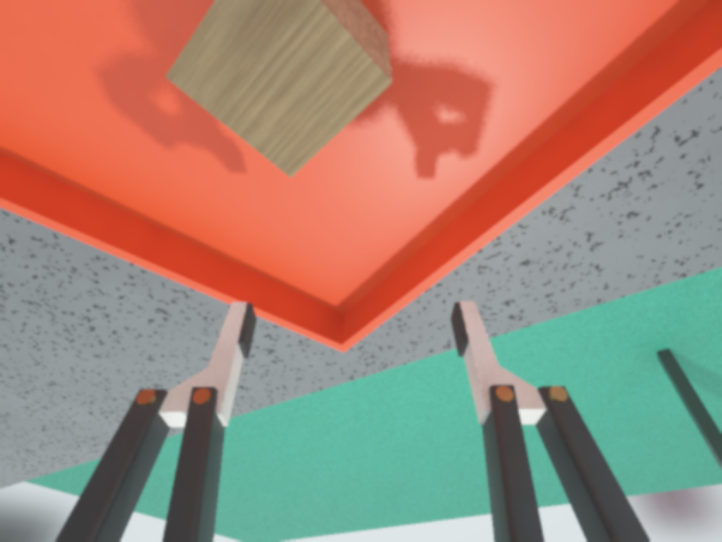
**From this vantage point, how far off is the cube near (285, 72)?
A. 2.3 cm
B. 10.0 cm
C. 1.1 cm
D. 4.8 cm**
B

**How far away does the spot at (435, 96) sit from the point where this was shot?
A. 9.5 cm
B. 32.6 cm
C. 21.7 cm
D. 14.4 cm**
D

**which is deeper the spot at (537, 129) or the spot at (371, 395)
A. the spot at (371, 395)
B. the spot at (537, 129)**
A

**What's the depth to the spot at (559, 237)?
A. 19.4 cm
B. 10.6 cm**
A

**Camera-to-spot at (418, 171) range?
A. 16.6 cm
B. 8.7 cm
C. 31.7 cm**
A

